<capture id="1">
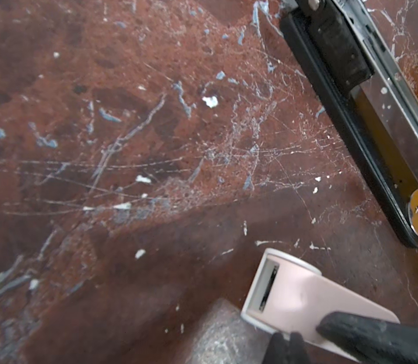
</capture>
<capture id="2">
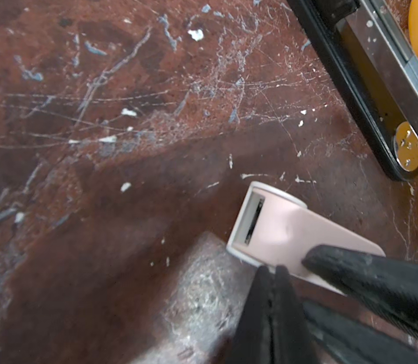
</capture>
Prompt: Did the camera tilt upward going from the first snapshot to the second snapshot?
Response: No

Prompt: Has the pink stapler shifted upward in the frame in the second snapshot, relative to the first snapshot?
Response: Yes

